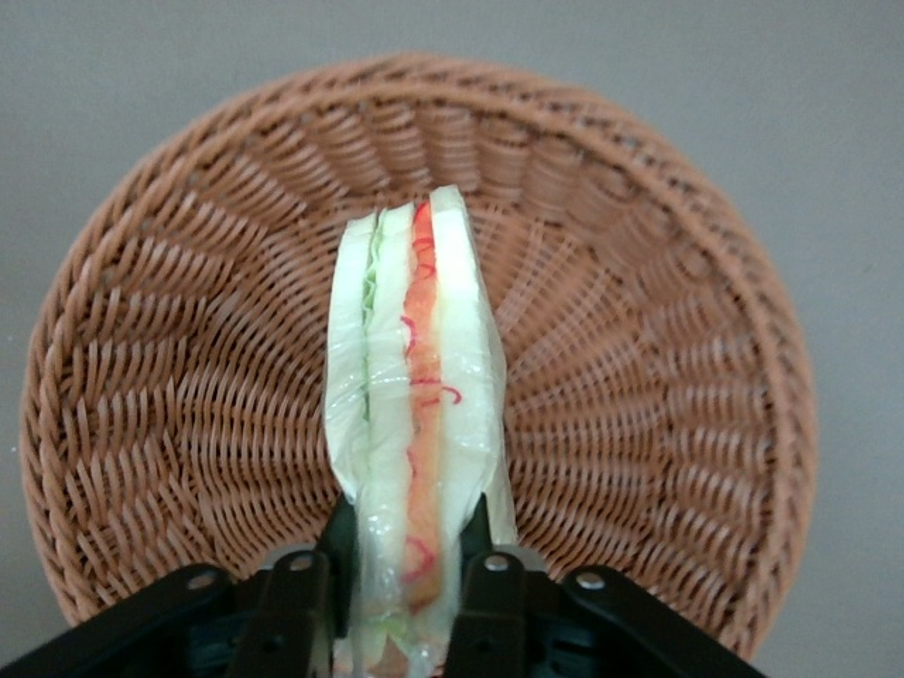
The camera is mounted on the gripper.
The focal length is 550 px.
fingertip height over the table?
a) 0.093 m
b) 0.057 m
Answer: a
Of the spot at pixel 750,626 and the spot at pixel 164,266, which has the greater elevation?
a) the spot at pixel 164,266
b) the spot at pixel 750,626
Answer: b
